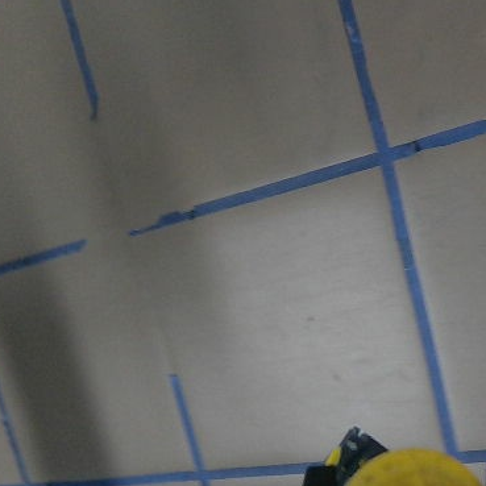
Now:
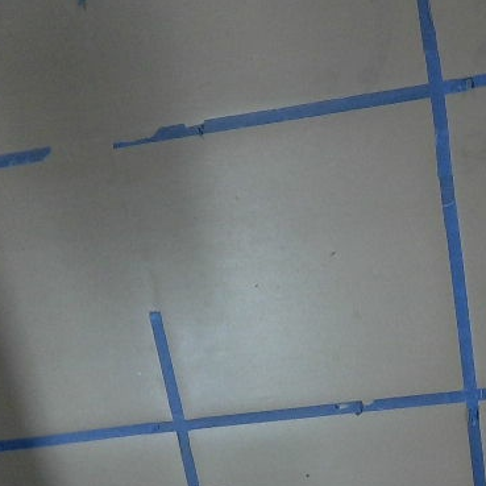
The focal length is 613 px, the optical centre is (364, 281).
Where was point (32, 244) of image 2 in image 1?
[79, 318]
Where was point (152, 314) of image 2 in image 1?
[171, 376]
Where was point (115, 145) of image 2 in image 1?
[129, 232]
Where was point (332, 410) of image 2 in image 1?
hidden
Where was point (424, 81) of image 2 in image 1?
[373, 150]
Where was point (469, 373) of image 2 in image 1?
[448, 435]
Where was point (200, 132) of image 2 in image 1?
[192, 216]
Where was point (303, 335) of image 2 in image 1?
[294, 395]
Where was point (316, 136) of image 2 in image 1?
[284, 210]
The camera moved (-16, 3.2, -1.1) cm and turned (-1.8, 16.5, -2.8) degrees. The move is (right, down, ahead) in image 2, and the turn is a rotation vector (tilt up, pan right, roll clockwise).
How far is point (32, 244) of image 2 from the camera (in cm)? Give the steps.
Match in image 1: (79, 318)
Lens distortion: small
With the camera's turn undone = (79, 318) rotated by (1.8, -16.5, 2.8) degrees = (-178, 282)
Disparity in x = -178 - 32 = -210 px
Pixels from centre = -178 - 364 = -542 px
Depth = (focal length * move right - pixels from centre * move ahead) / disparity = (613 * (-16) - (-542) * (-1.1)) / (-210) = (-9808 - 596.2) / (-210) = -10404.2 / (-210) = 49.5 cm
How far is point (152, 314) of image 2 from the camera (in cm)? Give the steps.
Match in image 1: (171, 376)
Lens distortion: small
With the camera's turn undone = (171, 376) rotated by (1.8, -16.5, 2.8) degrees = (-52, 353)
Disparity in x = -52 - 152 = -204 px
Pixels from centre = -52 - 364 = -416 px
Depth = (focal length * move right - pixels from centre * move ahead) / disparity = (613 * (-16) - (-416) * (-1.1)) / (-204) = (-9808 - 457.6) / (-204) = -10265.6 / (-204) = 50.3 cm
